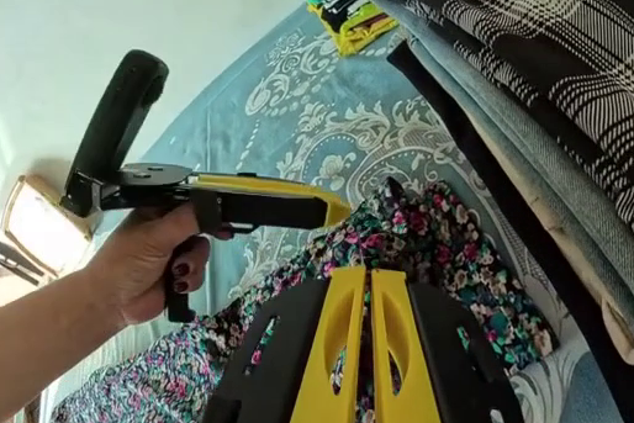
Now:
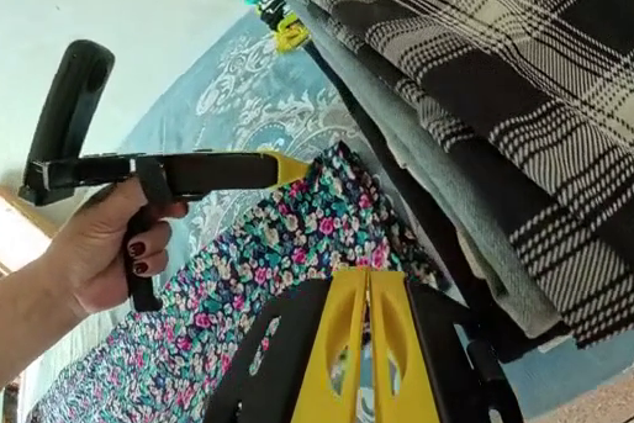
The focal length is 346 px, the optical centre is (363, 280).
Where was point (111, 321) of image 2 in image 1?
[150, 332]
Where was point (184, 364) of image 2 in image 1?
hidden
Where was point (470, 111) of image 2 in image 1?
out of view
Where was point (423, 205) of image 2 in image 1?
[559, 270]
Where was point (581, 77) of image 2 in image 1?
out of view
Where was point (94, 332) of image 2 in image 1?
[130, 341]
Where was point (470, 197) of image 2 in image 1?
out of view
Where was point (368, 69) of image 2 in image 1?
[539, 125]
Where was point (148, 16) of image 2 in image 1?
[192, 7]
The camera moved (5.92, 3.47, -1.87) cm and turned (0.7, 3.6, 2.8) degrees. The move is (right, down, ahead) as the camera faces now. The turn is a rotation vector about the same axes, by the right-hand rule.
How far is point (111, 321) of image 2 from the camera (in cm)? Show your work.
In image 1: (150, 332)
Lens distortion: too large to triangulate
Estimated depth ~ 49.8 cm
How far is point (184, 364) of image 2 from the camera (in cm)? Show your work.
In image 1: hidden, so can't triangulate
Estimated depth ~ 33.2 cm
